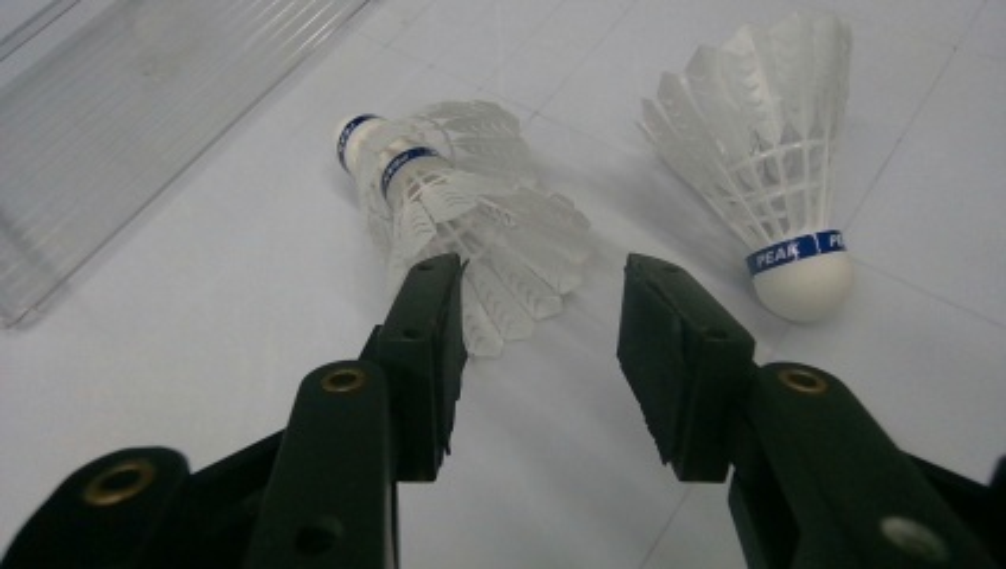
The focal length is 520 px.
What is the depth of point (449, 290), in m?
0.09
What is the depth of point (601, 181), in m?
0.19
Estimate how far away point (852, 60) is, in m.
0.20
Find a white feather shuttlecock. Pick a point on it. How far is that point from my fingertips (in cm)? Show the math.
Where the fingertips would meet: at (542, 314), depth ≈ 11.2 cm
White feather shuttlecock: at (437, 167), depth ≈ 16.9 cm
Ahead = object depth - fingertip depth = 16.9 - 11.2 = 5.7 cm
Right of the fingertips ≈ -3.0 cm
Down from the fingertips ≈ -4.5 cm
Distance = sqrt(ahead^2 + right^2 + down^2) = sqrt(5.7^2 + (-3.0)^2 + (-4.5)^2) = 7.9 cm
